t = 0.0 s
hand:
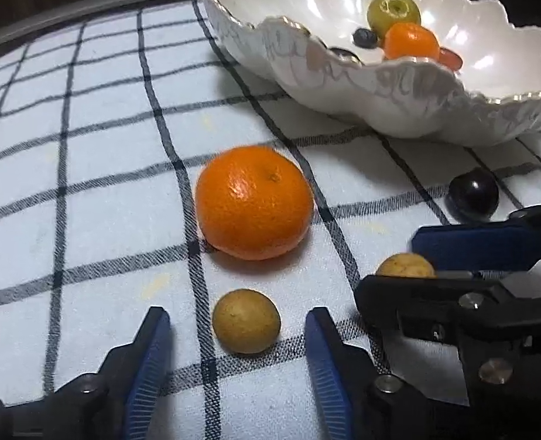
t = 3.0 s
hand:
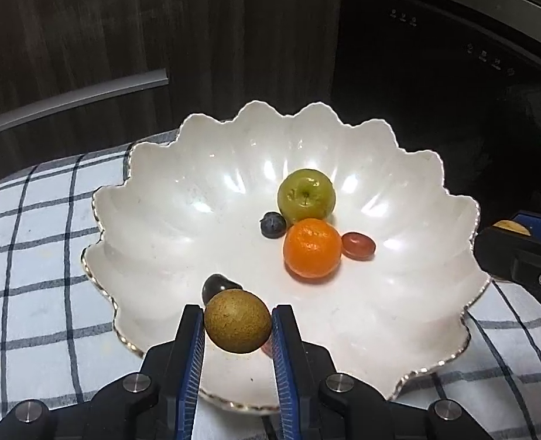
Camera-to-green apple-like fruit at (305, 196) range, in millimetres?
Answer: 279
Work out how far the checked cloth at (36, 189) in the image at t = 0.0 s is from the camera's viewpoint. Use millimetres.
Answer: 161
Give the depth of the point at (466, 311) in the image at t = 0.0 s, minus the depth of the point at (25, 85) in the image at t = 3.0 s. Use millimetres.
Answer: -490
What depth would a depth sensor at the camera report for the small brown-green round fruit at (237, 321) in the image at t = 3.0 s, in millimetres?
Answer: 110
